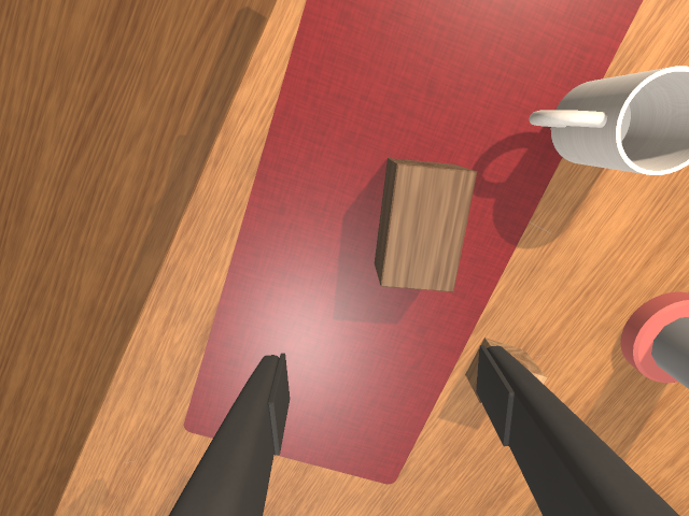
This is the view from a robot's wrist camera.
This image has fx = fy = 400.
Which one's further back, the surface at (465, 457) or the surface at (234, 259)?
surface at (465, 457)
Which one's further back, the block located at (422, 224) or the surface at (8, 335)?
surface at (8, 335)
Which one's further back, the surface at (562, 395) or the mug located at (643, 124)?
surface at (562, 395)
